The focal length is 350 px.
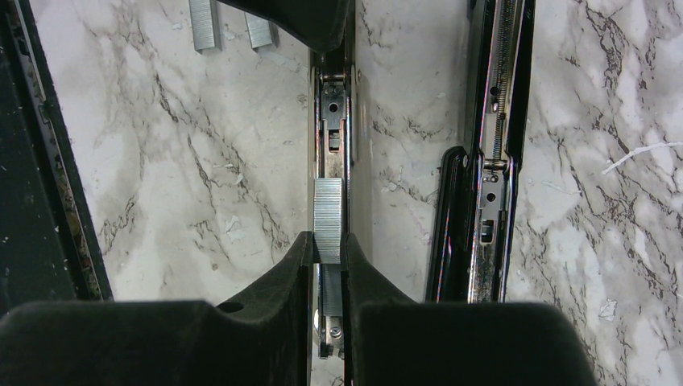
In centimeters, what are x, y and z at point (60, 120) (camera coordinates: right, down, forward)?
(-17.7, -4.7, 21.6)

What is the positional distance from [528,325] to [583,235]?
7.24 inches

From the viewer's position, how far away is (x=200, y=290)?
207mm

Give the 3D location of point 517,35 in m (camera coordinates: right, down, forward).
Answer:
(0.078, -0.071, 0.155)

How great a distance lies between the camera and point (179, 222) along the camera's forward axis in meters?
0.206

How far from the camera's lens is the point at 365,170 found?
18.8 cm

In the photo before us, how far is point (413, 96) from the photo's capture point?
0.187 m

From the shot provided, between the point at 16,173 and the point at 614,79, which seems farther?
the point at 16,173

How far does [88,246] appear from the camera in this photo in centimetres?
21.9

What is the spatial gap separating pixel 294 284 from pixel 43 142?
23.0cm

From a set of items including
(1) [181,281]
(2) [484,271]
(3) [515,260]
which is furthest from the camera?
(1) [181,281]

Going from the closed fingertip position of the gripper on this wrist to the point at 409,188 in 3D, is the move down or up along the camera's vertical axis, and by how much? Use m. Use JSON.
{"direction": "up", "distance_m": 0.022}

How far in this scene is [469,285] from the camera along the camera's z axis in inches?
6.31

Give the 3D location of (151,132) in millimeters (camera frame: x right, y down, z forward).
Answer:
(-114, -37, 205)

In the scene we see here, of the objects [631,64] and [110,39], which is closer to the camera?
[631,64]

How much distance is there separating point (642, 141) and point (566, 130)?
3.7 centimetres

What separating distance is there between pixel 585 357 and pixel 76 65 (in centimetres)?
27.1

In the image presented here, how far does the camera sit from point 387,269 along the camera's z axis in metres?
0.194

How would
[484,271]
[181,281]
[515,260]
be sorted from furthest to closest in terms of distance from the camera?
[181,281]
[515,260]
[484,271]

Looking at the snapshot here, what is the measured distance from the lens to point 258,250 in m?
0.201

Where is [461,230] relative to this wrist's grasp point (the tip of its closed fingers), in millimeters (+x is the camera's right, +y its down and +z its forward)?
(61, -2, 17)

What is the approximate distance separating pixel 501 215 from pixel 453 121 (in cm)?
5.7

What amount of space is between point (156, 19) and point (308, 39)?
11.9 centimetres

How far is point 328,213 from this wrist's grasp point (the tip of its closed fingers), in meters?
0.012

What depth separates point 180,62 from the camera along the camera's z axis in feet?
0.657

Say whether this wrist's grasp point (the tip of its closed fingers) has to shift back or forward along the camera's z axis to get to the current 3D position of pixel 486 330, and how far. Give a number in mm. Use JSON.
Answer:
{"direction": "back", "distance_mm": 117}

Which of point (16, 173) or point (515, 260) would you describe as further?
point (16, 173)
